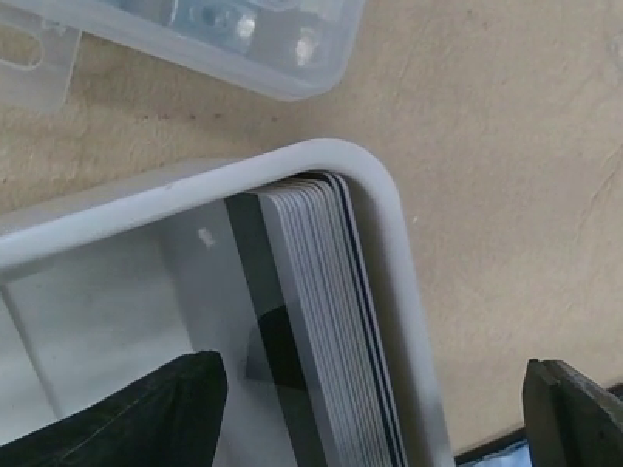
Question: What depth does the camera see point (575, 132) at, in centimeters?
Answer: 21.9

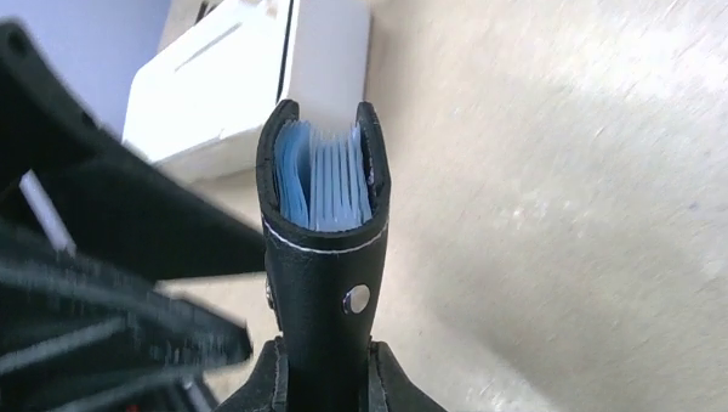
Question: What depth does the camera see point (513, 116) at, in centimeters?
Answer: 23.4

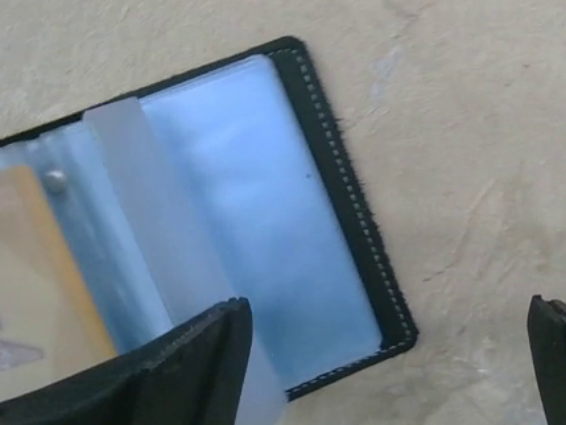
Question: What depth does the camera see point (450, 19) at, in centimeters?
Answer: 17.7

